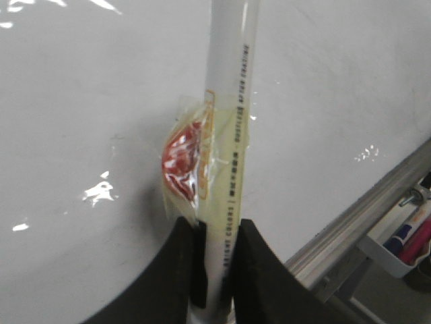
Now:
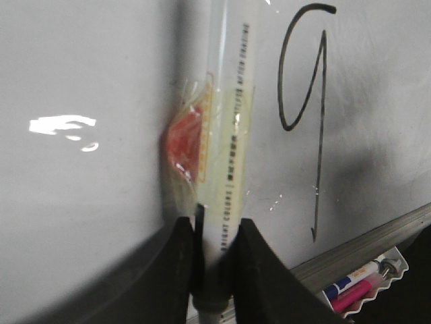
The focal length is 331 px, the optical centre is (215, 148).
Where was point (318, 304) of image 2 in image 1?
on the gripper
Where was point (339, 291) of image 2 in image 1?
[403, 241]
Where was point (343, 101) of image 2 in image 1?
[294, 76]
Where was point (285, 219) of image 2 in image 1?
[281, 203]
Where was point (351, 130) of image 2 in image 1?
[315, 97]
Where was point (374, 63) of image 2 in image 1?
[311, 28]
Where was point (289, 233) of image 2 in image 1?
[292, 213]
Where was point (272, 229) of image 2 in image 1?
[271, 216]
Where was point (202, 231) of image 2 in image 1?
moved
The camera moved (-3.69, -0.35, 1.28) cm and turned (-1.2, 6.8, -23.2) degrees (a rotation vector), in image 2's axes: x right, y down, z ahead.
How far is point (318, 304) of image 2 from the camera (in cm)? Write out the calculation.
Same point in image 1: it moves with the camera, so can't triangulate
Estimated depth ≈ 6.9 cm
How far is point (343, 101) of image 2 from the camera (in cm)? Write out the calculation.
Same point in image 1: (294, 76)
Lens distortion: small
Corrected for the turn = (294, 76) rotated by (1.2, -6.8, 23.2) degrees = (277, 99)
Disparity in x = 277 − 343 = -66 px
Pixels from centre = 277 − 215 = 62 px
Depth = (focal length × move right − pixels from centre × move ahead) / disparity = (331 × (-3.69) − 62 × 1.28) / (-66) = (-1221.39 − 79.36) / (-66) = -1300.75 / (-66) = 19.7 cm
